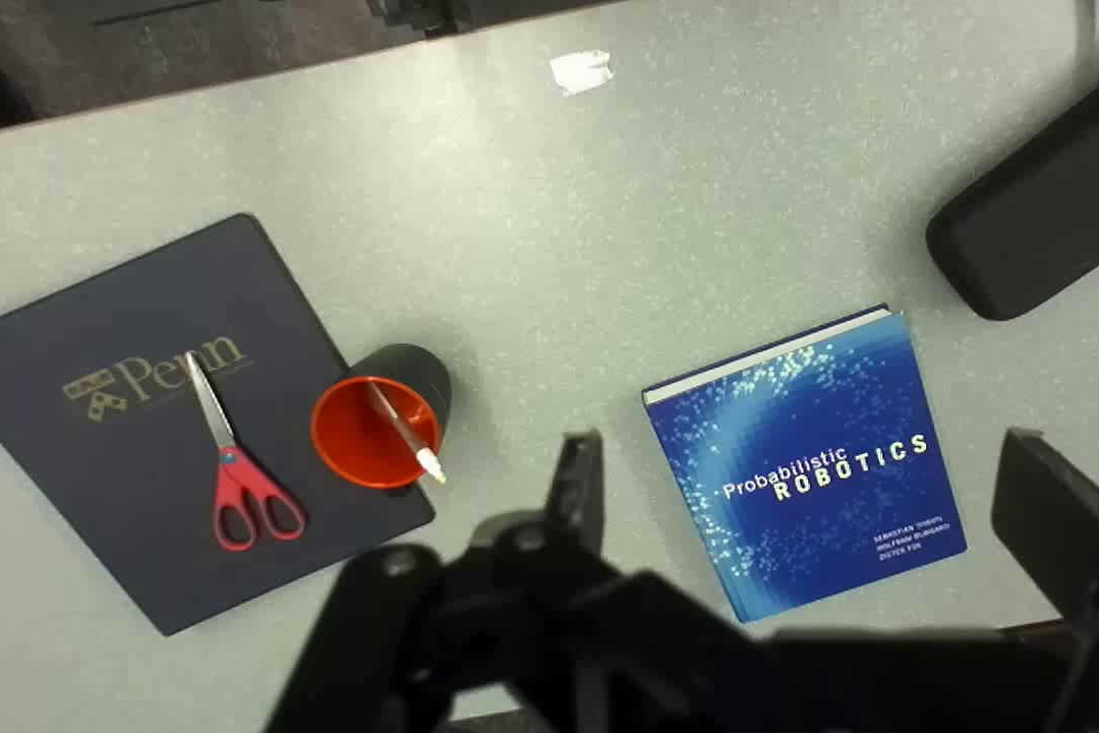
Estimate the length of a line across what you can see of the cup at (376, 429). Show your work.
Real size ≈ 11.0 cm
Edge pixels: (334, 472), (442, 364)
Size in the image = √((442 - 334)² + (472 - 364)²) = 153 px
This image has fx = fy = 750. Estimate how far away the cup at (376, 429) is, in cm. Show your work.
Depth = focal length × real size / size in the image = 750 × 11.0 / 153 = 53.9 cm
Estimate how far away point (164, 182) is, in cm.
54.0
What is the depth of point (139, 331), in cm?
56.6
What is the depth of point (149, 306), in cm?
56.2
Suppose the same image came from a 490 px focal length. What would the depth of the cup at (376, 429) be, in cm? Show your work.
Depth = focal length × real size / size in the image = 490 × 11.0 / 153 = 35.2 cm
